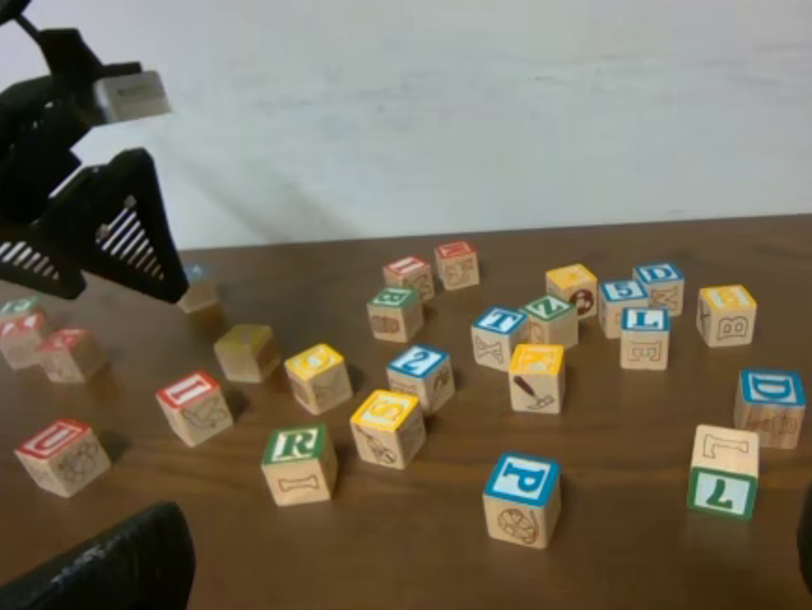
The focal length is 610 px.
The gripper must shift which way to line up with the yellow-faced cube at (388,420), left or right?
left
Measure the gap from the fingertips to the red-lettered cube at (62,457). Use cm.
34.6 centimeters
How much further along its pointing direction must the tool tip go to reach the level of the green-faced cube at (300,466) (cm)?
18.6 centimeters
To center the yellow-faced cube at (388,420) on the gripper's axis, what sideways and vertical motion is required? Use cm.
left: 5.8 centimeters and down: 10.9 centimeters
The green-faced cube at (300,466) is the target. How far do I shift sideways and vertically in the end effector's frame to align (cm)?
left: 10.1 centimeters and down: 12.2 centimeters
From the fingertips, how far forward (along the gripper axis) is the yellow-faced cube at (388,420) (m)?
0.210 meters
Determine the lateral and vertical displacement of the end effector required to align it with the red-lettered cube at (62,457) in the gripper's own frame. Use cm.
left: 24.3 centimeters and down: 13.3 centimeters
